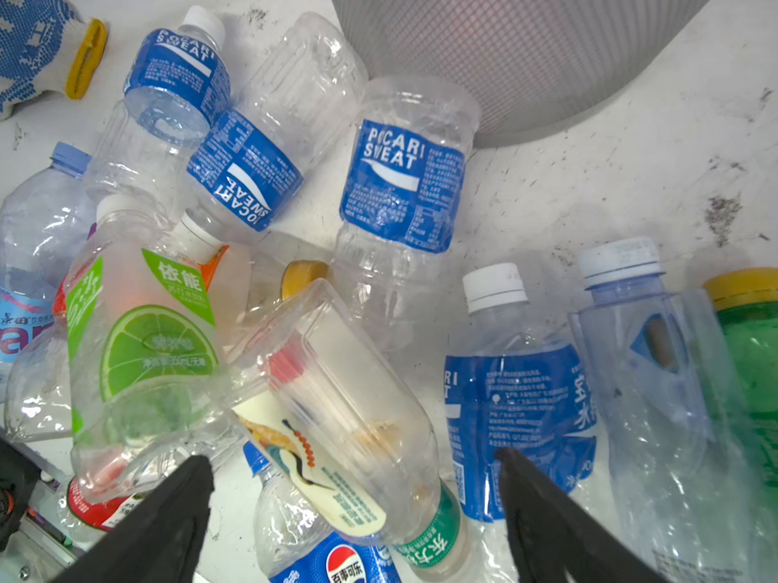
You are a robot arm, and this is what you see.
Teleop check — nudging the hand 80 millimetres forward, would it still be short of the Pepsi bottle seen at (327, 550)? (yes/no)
no
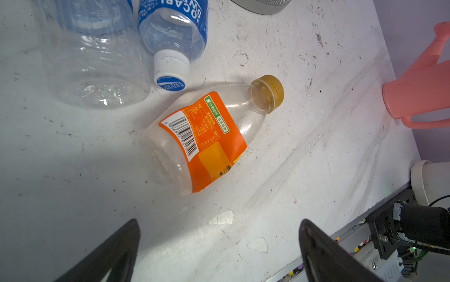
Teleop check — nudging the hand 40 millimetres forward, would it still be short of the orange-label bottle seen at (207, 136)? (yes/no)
yes
